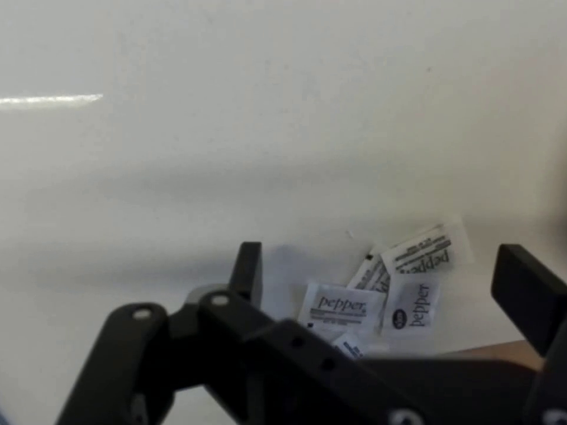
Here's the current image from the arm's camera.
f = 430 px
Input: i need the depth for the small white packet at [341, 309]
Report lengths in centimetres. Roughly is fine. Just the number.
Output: 20
